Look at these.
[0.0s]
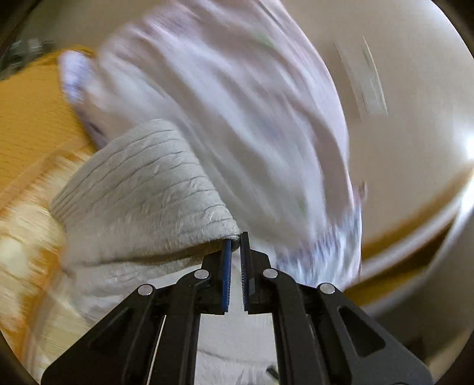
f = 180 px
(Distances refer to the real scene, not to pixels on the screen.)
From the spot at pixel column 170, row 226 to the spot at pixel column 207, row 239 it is 2.3 centimetres.
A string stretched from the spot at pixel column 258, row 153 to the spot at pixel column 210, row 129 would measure 5.8 centimetres.
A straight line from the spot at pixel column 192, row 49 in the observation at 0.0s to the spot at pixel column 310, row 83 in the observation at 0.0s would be 13.8 centimetres long.
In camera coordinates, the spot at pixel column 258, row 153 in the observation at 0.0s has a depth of 19.7 centimetres.
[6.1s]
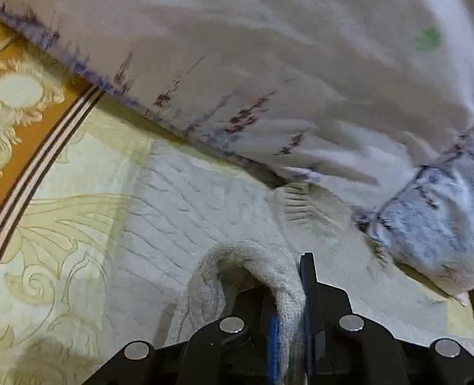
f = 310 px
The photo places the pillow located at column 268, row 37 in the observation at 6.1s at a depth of 17.6 centimetres.
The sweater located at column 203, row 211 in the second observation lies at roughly 23.6 centimetres from the camera.
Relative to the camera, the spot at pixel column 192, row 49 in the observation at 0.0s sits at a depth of 15.3 centimetres.
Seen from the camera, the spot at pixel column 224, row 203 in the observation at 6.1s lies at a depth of 25.3 centimetres.
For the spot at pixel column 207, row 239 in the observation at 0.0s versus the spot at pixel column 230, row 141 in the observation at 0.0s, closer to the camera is the spot at pixel column 207, row 239 in the observation at 0.0s.
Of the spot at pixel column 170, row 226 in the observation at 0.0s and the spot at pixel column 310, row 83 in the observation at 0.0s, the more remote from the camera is the spot at pixel column 310, row 83 in the observation at 0.0s.
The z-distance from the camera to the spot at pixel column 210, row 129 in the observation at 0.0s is 18.0 centimetres.
